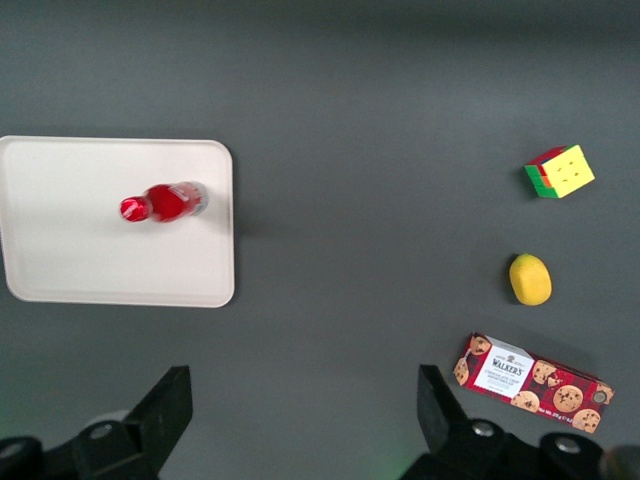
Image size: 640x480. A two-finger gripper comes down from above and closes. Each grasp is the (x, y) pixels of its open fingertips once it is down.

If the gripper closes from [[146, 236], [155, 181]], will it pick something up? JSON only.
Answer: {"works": true}

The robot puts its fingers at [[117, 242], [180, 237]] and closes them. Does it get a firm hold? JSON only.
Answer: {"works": false, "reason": "misses"}

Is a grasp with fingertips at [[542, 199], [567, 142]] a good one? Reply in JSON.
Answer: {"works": true}

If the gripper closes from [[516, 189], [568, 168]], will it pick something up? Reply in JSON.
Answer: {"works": false, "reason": "finger_hits_object"}

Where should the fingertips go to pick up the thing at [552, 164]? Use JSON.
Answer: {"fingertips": [[543, 145], [571, 195]]}

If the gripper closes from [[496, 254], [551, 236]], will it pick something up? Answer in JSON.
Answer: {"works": false, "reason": "misses"}

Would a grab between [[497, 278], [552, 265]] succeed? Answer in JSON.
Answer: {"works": true}

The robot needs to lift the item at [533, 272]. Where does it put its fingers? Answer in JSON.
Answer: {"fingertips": [[518, 304], [531, 250]]}

